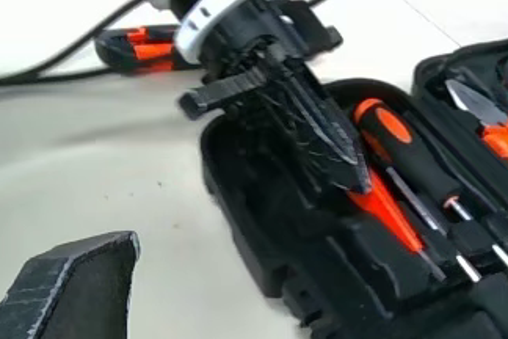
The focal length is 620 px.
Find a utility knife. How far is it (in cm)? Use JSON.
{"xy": [141, 46], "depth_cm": 36.9}
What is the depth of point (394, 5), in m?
0.480
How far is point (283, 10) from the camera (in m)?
0.296
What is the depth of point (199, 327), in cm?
27.2
